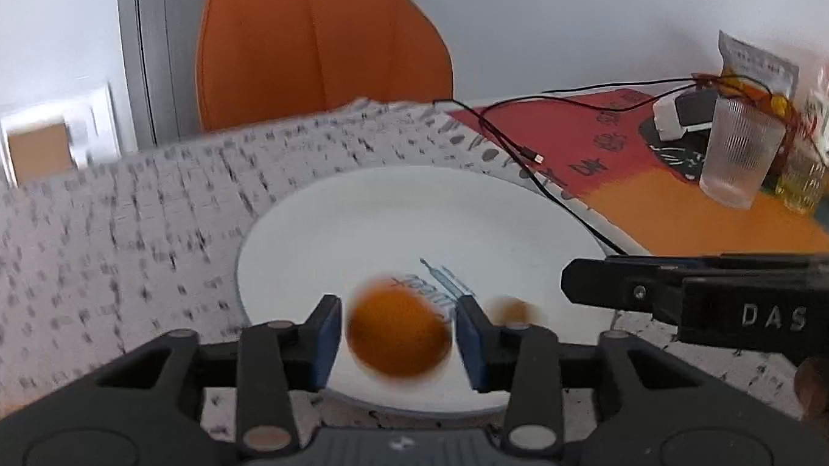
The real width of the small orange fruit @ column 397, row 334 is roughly 0.03 meters.
